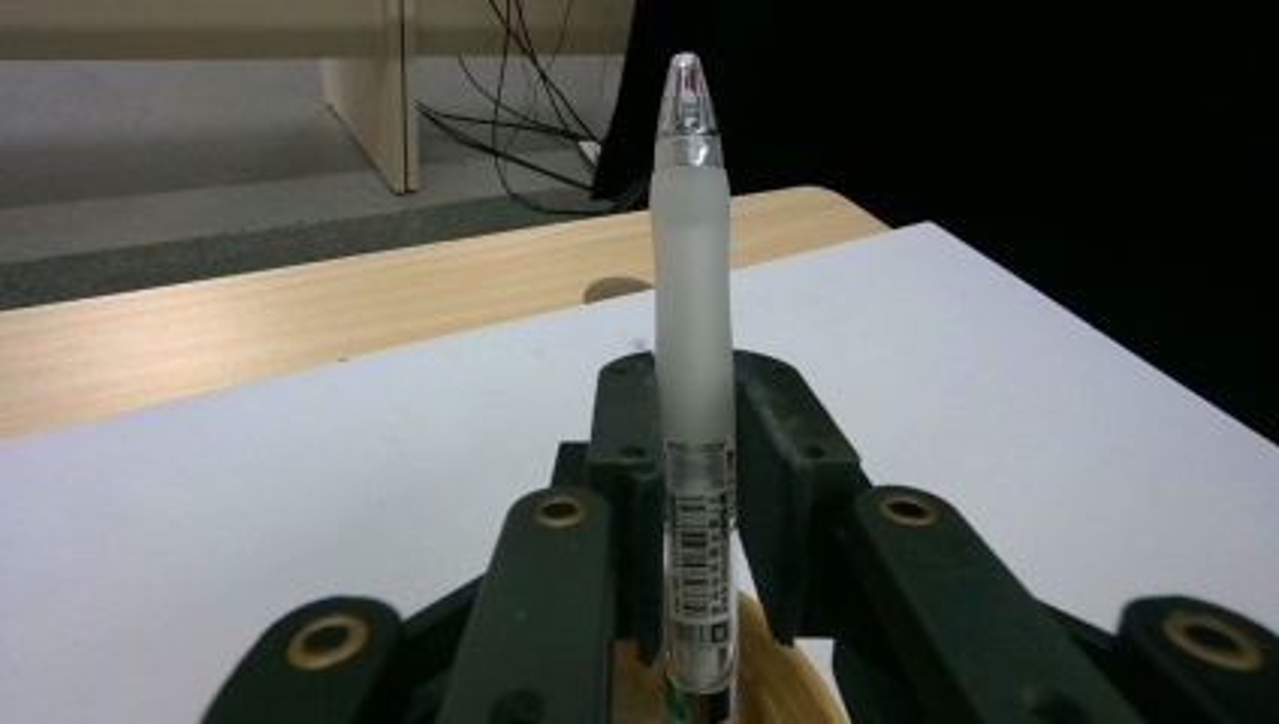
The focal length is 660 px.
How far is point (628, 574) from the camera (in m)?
0.073
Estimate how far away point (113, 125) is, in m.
1.621
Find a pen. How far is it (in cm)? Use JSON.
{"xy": [689, 179], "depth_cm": 9.1}
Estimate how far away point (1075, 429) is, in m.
0.321
